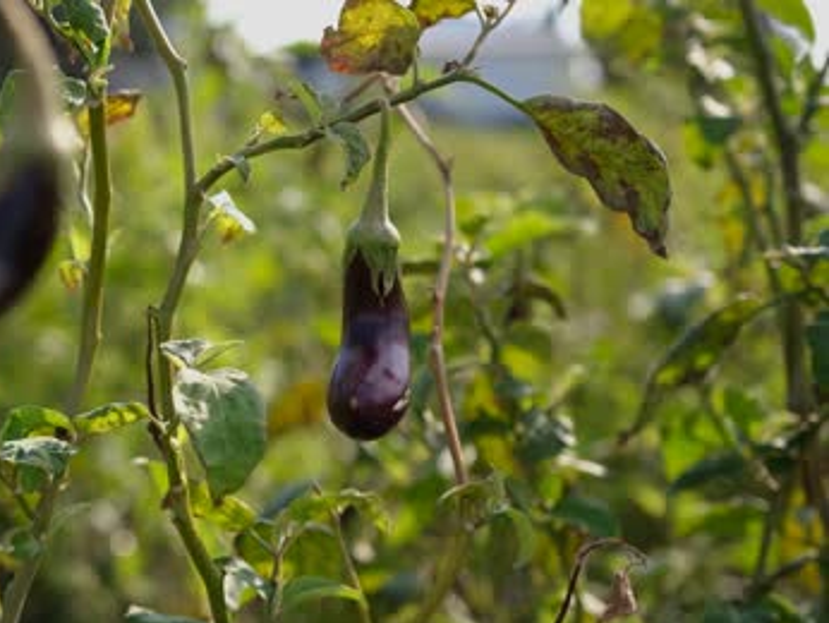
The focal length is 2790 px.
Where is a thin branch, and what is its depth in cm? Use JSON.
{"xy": [442, 303], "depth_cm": 172.0}
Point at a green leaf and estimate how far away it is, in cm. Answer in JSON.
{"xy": [609, 161], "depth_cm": 149.4}
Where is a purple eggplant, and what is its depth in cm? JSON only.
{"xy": [372, 319], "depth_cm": 152.1}
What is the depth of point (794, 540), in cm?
208.4
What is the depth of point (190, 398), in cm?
141.8
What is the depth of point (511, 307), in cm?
209.4
